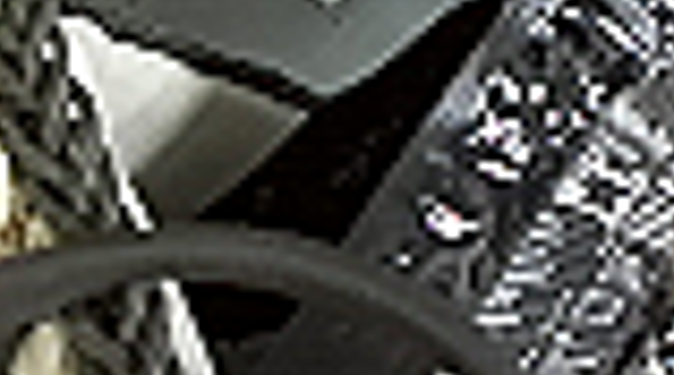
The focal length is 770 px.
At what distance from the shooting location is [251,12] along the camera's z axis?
45.3 cm

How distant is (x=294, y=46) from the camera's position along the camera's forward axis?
19.37 inches

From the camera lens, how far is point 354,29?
50.5 cm

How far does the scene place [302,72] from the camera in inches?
20.15

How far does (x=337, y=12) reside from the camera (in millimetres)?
483
